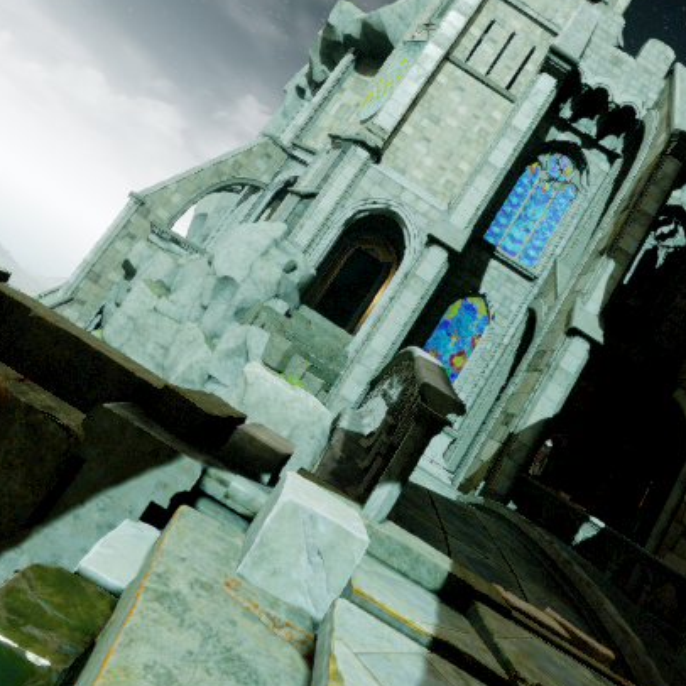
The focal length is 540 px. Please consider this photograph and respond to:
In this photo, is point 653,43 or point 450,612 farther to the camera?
point 653,43

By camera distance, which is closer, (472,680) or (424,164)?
(472,680)

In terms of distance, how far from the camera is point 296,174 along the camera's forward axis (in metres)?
26.1

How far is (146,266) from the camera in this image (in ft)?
71.9

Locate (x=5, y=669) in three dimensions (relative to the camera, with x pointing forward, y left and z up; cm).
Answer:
(219, 116, -114)

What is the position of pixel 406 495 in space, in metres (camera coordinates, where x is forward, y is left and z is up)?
(6.53, -0.79, -1.79)

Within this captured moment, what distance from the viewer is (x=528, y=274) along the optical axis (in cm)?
1899

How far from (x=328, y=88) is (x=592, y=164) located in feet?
45.5

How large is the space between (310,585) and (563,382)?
449 inches

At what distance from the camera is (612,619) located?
5.42 meters

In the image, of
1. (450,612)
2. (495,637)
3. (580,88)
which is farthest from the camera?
(580,88)

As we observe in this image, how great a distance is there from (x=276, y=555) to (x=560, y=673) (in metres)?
1.75

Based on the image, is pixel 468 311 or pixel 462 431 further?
pixel 468 311

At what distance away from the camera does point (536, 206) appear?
82.8 feet

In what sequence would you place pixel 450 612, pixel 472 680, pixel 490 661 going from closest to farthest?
pixel 472 680, pixel 490 661, pixel 450 612

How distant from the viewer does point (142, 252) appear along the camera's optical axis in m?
22.1

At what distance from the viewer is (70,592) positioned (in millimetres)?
2659

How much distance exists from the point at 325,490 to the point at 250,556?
99 cm

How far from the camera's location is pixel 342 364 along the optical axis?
18.2 m

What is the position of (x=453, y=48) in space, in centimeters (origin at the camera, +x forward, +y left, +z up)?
(1976, -429, 1145)

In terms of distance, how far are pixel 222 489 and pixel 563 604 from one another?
444cm

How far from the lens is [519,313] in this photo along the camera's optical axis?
1893cm

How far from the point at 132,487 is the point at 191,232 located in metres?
36.9
